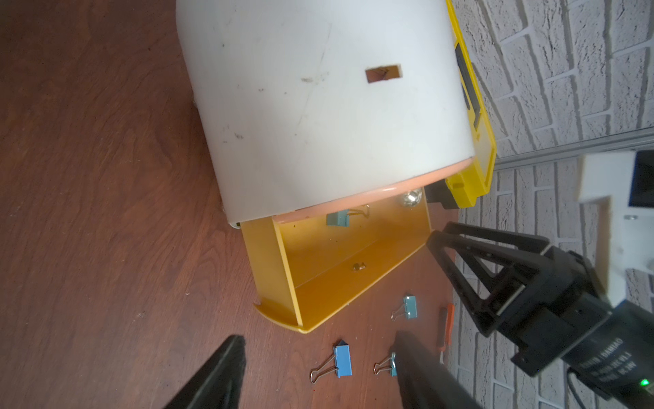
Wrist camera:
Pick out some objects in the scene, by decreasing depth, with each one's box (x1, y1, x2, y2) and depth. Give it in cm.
1. blue binder clip: [391, 296, 418, 321], 55.9 cm
2. yellow plastic device: [446, 0, 496, 208], 42.3 cm
3. blue binder clip: [310, 340, 352, 384], 40.4 cm
4. yellow plastic device: [240, 197, 431, 333], 16.9 cm

